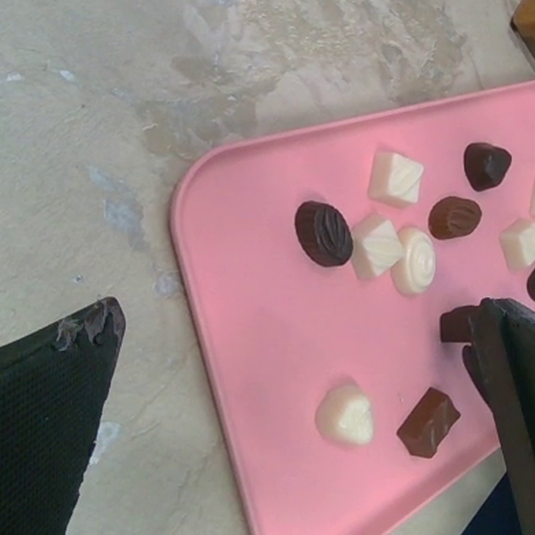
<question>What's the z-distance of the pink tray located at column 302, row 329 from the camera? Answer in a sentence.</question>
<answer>From the lens, the pink tray located at column 302, row 329 is about 29.5 cm away.</answer>
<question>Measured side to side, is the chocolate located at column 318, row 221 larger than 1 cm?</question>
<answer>yes</answer>
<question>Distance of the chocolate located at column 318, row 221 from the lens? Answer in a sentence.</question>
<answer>From the viewpoint of this photo, the chocolate located at column 318, row 221 is 28.9 cm away.</answer>
